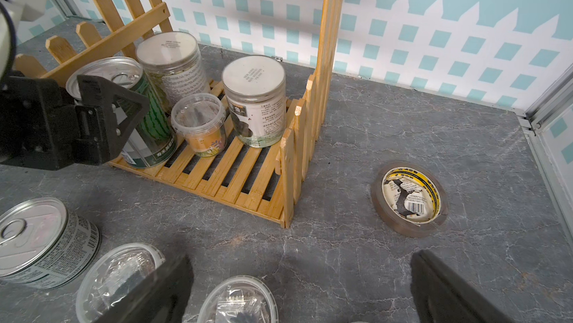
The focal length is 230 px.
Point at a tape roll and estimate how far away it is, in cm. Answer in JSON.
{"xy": [394, 170], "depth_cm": 35.5}
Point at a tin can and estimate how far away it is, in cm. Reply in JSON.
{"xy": [39, 243], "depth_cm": 23.6}
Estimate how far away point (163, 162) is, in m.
0.344
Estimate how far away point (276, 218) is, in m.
0.301
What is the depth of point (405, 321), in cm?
25.7
